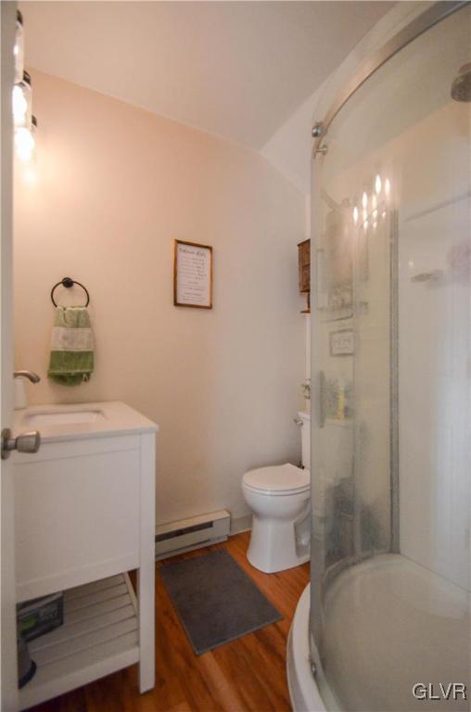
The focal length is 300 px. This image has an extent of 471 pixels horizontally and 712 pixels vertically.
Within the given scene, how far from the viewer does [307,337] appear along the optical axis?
7.10ft

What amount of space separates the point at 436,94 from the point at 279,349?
1394 millimetres

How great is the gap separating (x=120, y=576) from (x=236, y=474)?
82cm

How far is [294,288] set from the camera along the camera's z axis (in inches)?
84.0

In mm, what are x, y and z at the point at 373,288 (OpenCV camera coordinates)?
(536, -261, 1176)

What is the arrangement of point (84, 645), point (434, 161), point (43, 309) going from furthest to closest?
point (43, 309)
point (434, 161)
point (84, 645)

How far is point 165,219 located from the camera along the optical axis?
5.65 ft

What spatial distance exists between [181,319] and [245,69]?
4.11 ft

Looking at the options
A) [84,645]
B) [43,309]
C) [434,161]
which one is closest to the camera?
[84,645]

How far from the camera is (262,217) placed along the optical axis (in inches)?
79.5

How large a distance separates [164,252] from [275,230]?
81 cm

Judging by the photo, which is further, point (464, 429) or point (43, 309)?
point (43, 309)

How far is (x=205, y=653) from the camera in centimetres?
111

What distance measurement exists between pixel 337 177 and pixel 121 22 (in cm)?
112

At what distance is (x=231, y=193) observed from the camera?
191 centimetres

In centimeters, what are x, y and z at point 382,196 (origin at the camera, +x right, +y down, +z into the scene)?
(57, -63, 118)

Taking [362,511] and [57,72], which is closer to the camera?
[362,511]

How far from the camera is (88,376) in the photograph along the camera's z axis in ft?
4.97

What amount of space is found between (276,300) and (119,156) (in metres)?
1.22

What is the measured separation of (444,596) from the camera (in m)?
1.12

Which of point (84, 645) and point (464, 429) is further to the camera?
point (464, 429)

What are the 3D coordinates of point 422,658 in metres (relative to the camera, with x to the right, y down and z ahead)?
(0.57, 0.93, 0.93)

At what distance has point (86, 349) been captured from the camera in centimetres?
144
